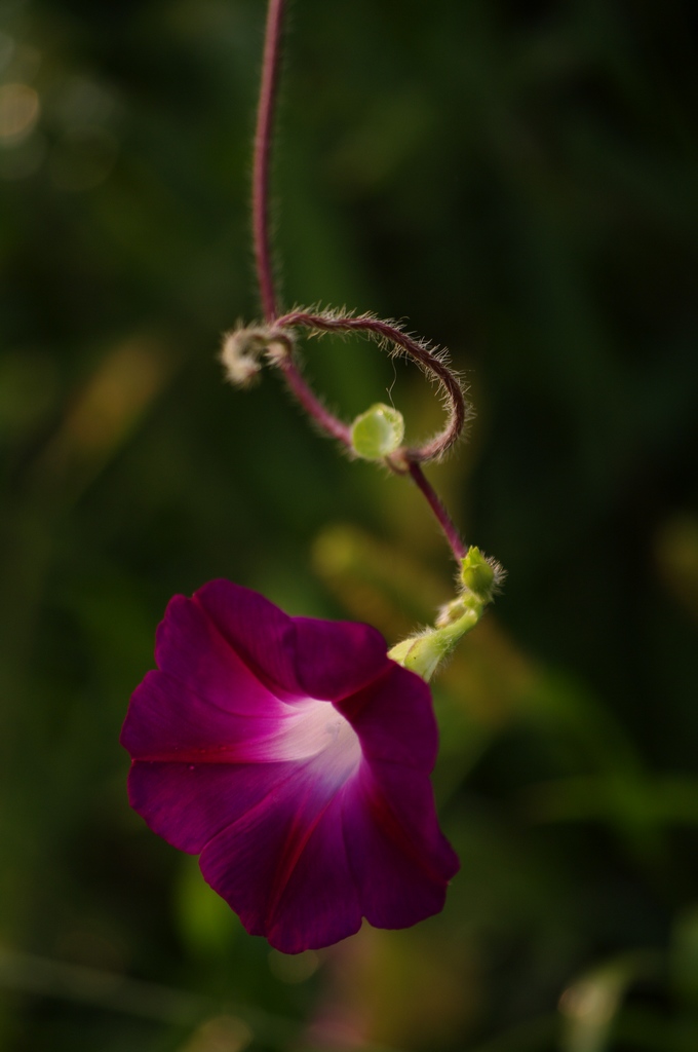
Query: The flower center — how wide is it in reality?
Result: 1.2cm.
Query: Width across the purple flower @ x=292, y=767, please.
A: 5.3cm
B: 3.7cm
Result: A
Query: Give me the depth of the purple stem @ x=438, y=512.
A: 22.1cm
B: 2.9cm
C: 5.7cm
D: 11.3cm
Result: A
